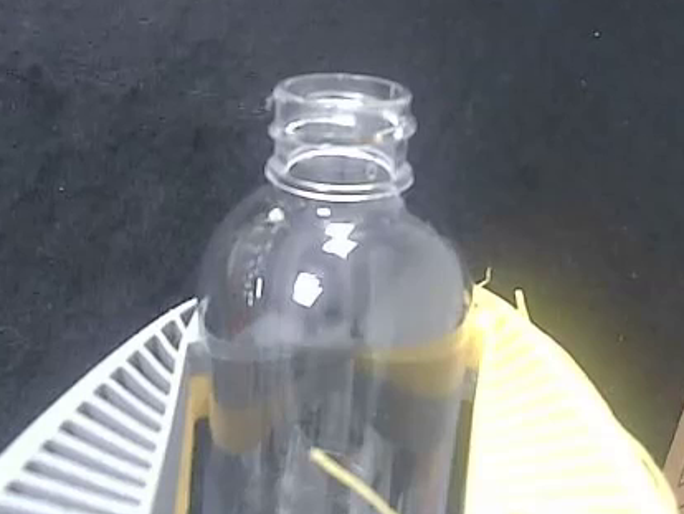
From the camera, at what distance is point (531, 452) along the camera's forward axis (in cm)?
9.6

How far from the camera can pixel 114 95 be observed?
29.7 cm

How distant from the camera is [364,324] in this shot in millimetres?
105

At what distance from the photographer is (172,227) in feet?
0.885

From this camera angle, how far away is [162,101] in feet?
0.984

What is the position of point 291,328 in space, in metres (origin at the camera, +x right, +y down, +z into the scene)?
(-0.007, 0.010, 0.106)

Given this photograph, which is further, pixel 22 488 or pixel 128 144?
pixel 128 144

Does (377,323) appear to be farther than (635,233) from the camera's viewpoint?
No

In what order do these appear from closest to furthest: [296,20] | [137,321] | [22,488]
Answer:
[22,488], [137,321], [296,20]

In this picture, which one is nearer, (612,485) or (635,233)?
(612,485)

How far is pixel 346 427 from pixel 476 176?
218 mm

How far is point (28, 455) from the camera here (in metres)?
0.090

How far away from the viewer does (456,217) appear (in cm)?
29.7

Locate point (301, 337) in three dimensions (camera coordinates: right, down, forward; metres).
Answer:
(-0.006, 0.011, 0.105)

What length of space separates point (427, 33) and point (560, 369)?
273 mm

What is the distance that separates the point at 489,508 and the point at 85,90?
0.850 feet

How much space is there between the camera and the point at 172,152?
287mm

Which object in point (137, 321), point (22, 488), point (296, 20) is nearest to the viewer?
point (22, 488)

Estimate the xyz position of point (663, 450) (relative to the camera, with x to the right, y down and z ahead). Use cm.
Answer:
(10.8, 6.4, 25.9)

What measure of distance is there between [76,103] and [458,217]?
15.7 cm

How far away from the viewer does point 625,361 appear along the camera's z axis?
275 millimetres

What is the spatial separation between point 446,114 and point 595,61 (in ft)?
0.305

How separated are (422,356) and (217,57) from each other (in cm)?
24.4
